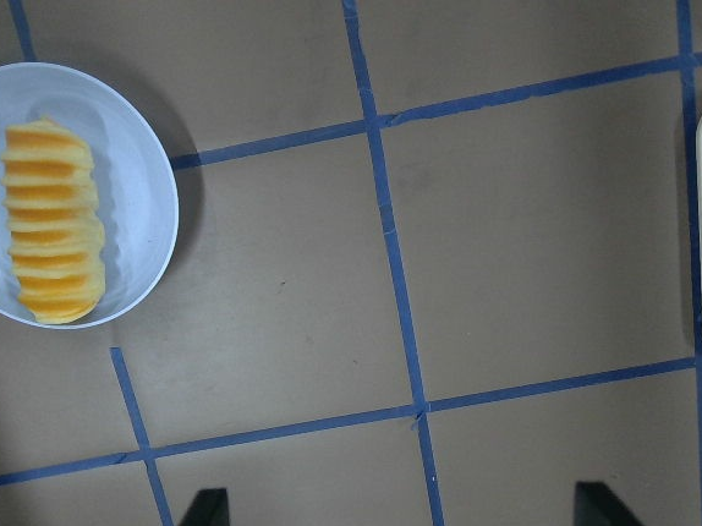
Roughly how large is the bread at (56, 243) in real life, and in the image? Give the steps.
Physical size ≈ 15.2 cm
Endpoints: (44, 117), (64, 322)
Apparent size = √((64 - 44)² + (322 - 117)²) = 206 px
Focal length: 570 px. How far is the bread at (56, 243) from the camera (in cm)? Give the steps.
Depth = focal length × physical size / apparent size = 570 × 15.2 / 206 = 42.1 cm
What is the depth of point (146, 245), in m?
0.456
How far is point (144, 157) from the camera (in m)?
0.440
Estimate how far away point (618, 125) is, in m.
0.433
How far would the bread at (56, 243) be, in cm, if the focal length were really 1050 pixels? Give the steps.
Depth = focal length × physical size / apparent size = 1050 × 15.2 / 206 = 77.5 cm
